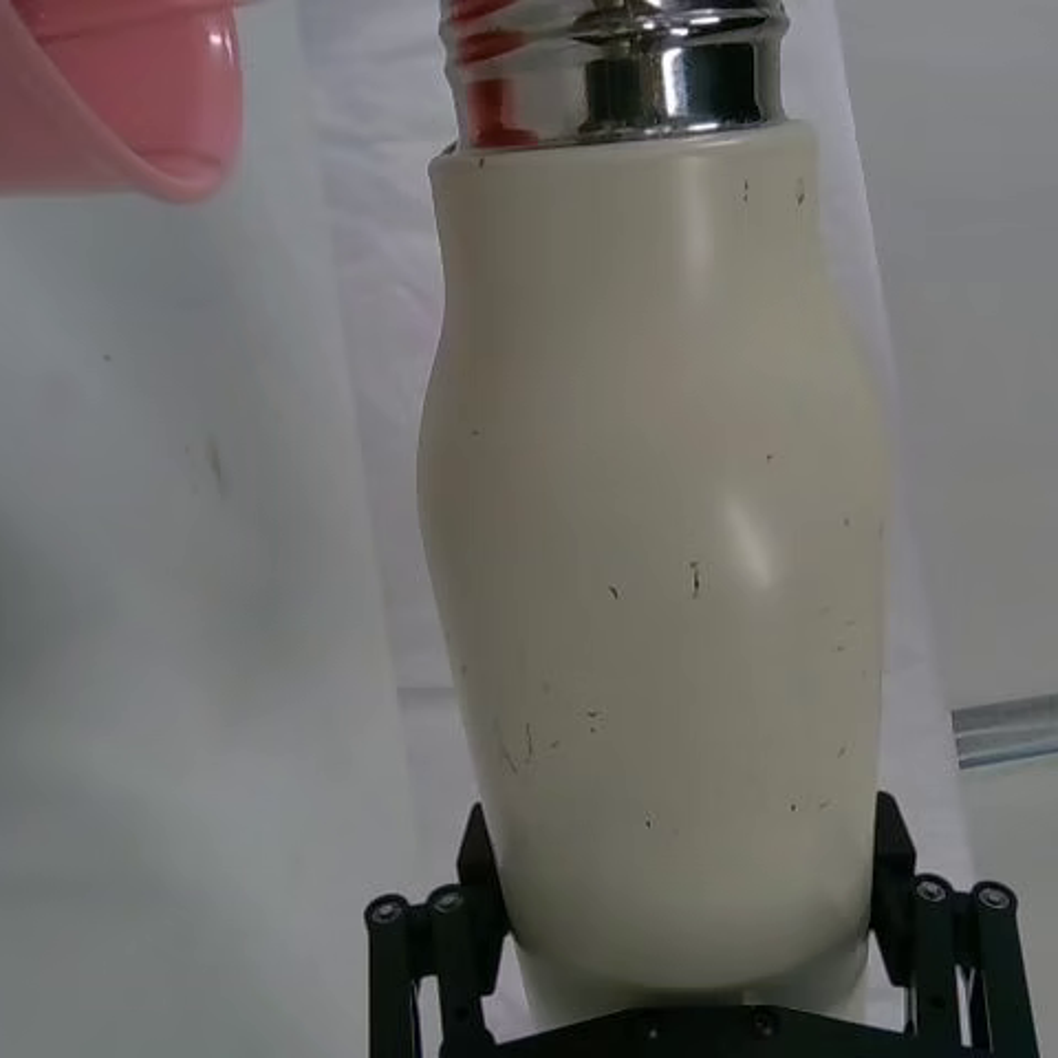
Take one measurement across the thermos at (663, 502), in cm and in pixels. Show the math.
Actual span: about 6.6 cm
Endpoints: (419, 502), (887, 502)
Apparent span = 887 - 419 = 468 px
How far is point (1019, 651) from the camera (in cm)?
72.8
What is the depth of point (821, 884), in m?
0.141
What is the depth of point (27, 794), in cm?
17.4
